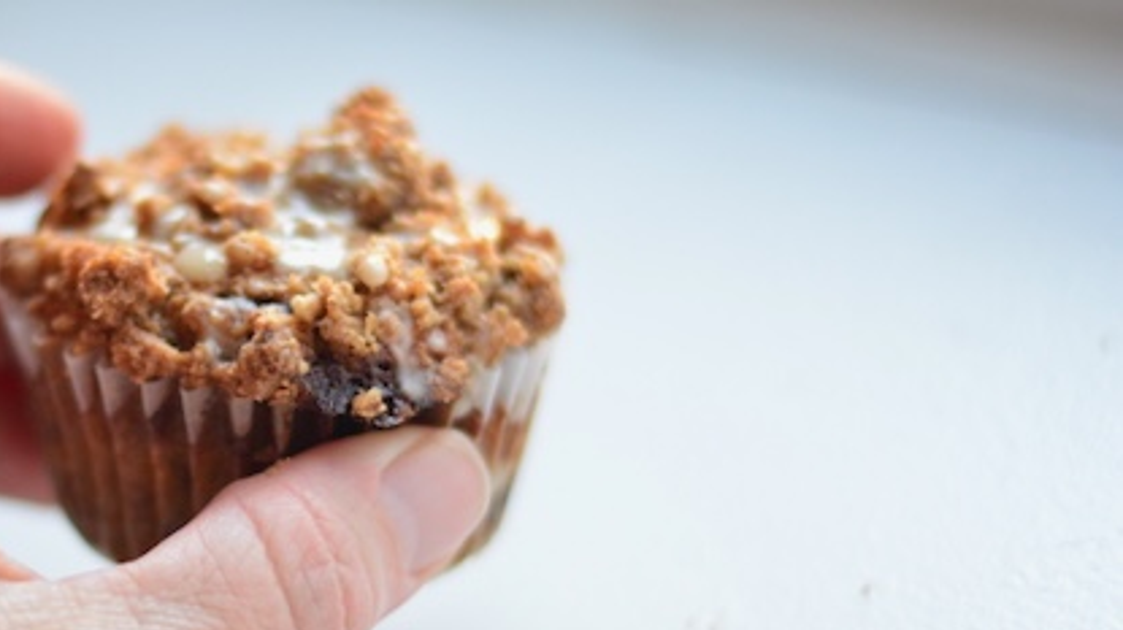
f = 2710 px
how far away is the muffin from the camera in this shot -> Close to 30.4 cm.
ok so pixel [699, 98] and the white paper liner, which one is further away from the camera in this shot -> Pixel [699, 98], I'd say.
By what amount is pixel [718, 412] deeper than pixel [212, 431]? -> Something like 5.4 cm.
From where this photo was taken, how far away is pixel [959, 625]? -> Maybe 32.5 cm.
How far would I have to move to get from the muffin located at [271, 312] to the white paper liner located at [215, 436] in a straight line? -> About 1.8 cm.
Pixel [699, 98] to pixel [959, 625], how far? -> Around 13.0 cm.
Distance of pixel [212, 431] relative to pixel [718, 412]? -> That's roughly 8.7 cm.
